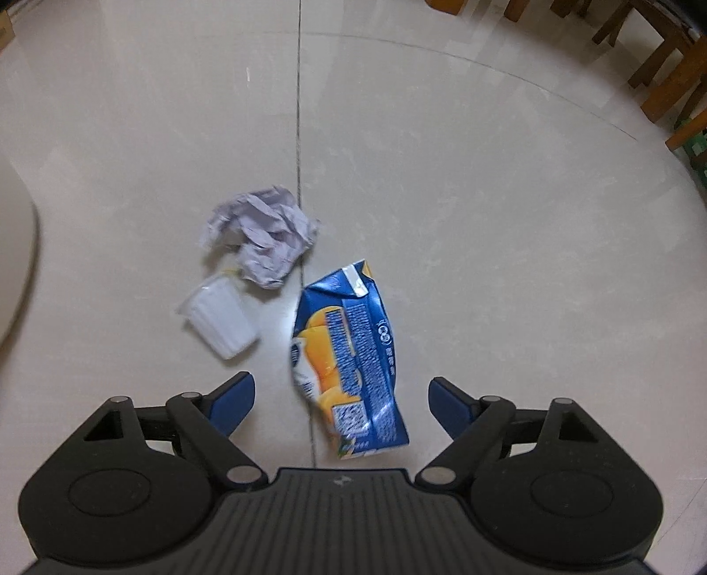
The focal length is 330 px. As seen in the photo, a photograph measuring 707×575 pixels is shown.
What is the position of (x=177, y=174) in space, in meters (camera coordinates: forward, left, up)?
(0.235, 0.150, 0.107)

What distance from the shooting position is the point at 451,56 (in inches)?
14.55

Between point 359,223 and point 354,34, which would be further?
point 354,34

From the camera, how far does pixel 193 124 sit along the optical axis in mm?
253

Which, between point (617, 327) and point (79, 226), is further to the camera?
point (617, 327)

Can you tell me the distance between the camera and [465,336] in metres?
0.243

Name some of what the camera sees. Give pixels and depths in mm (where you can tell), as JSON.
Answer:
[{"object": "chair legs", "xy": [679, 78]}, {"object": "white plastic cup", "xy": [220, 316], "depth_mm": 186}, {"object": "crushed blue carton", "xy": [348, 358], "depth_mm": 170}]

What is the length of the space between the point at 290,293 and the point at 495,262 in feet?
0.592

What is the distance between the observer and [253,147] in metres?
0.256

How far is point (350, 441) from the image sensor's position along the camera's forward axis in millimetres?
162

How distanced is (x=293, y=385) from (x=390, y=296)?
96 millimetres

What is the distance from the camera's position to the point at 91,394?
0.565 ft

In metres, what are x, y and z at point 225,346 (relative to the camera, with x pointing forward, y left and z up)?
(0.190, 0.079, -0.030)

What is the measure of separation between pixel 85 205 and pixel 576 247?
0.509 m

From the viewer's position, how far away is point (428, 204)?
0.892 feet

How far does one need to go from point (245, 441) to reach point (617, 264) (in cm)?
46.0

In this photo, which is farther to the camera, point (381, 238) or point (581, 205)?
point (581, 205)

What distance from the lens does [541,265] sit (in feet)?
0.921
